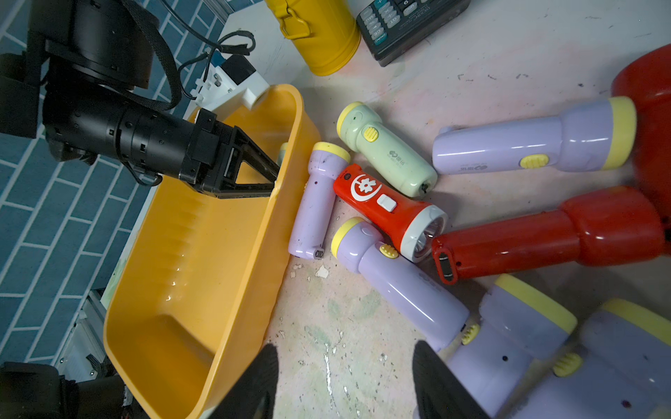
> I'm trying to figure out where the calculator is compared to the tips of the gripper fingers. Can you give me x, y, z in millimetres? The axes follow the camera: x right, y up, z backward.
70, 275, -197
